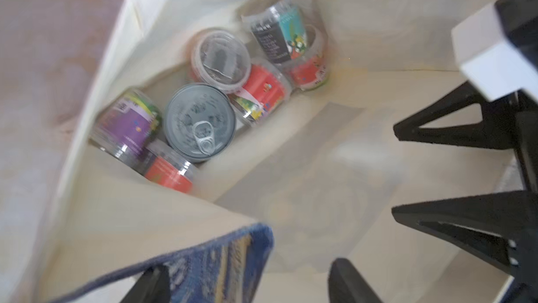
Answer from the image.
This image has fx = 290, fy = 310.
What's the can located at (199, 123)'s width? -> Around 7.3 cm.
